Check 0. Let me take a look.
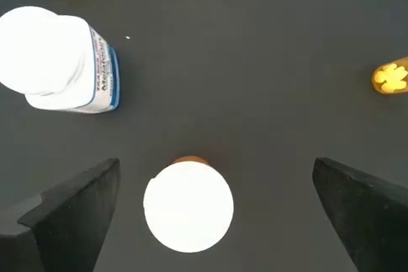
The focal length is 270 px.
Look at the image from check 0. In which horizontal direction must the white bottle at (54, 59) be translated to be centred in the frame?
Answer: Right
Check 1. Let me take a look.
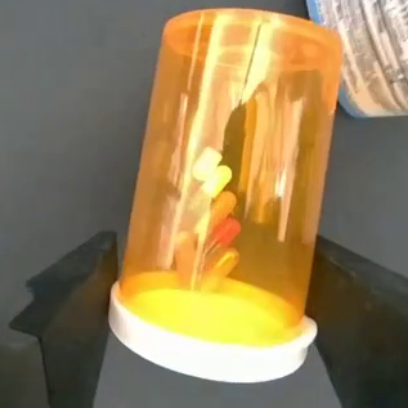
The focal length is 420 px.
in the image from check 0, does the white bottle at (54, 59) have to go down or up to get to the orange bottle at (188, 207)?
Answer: Down
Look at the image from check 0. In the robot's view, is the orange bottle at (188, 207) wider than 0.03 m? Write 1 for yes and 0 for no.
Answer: 1
